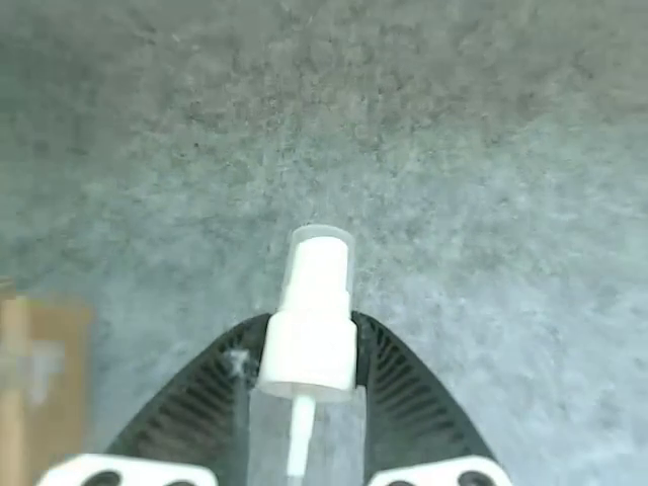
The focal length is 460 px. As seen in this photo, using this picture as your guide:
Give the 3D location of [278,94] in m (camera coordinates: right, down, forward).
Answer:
(-0.022, -0.058, 0.179)

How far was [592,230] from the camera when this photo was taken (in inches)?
6.88

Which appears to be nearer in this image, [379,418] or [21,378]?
[379,418]

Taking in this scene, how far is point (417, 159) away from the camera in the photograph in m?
0.177

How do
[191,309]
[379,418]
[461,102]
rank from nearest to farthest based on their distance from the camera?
[379,418], [191,309], [461,102]

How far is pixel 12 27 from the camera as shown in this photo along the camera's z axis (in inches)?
7.05

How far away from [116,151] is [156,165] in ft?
0.052

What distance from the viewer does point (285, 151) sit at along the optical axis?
0.572 feet

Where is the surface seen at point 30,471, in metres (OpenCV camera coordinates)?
(-0.076, 0.057, 0.114)

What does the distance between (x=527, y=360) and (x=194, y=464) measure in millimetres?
126

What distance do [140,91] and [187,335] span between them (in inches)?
3.74

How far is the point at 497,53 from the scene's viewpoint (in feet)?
0.616

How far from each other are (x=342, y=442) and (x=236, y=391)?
0.072m

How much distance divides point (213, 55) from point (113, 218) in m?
0.074

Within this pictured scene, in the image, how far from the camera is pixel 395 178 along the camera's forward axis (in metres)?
0.175

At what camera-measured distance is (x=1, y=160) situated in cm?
16.8

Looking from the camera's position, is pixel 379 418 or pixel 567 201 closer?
pixel 379 418

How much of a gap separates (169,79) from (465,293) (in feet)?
0.456

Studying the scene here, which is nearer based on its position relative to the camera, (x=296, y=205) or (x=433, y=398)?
(x=433, y=398)

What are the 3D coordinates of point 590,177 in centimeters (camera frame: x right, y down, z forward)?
(10.0, -2.6, 17.9)

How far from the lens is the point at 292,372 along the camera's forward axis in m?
0.107

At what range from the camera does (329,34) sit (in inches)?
7.30

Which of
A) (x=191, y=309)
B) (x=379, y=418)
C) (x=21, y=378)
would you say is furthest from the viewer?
(x=191, y=309)
